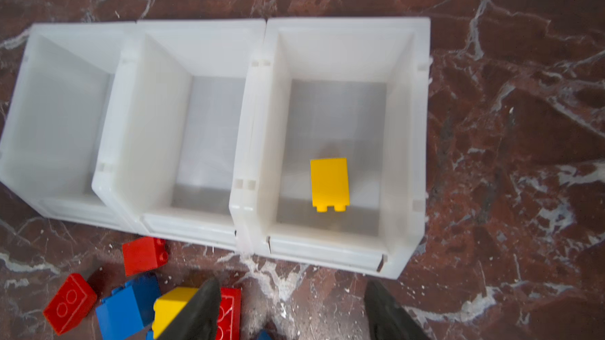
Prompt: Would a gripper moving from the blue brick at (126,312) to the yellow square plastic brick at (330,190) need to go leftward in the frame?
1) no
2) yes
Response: 1

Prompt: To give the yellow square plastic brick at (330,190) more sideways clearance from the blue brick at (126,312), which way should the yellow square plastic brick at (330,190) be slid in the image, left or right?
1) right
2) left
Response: 1

